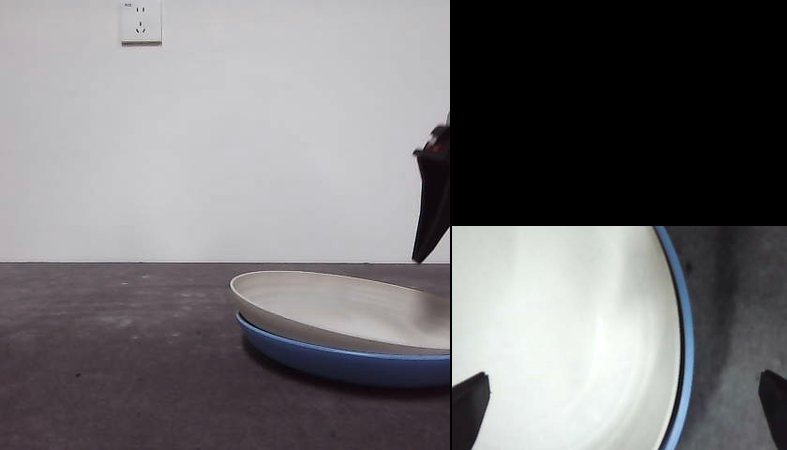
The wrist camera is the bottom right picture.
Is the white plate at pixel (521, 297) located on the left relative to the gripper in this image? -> yep
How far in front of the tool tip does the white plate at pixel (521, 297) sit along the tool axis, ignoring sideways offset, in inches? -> approximately 3.1 in
